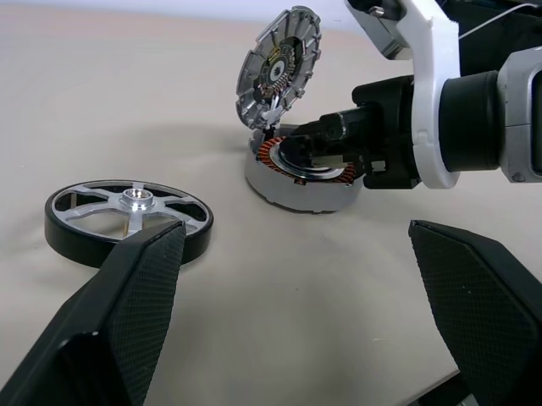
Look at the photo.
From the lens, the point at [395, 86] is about 0.167 m away.
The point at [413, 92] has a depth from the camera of 0.166 m.
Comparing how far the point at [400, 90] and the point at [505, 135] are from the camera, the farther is the point at [400, 90].
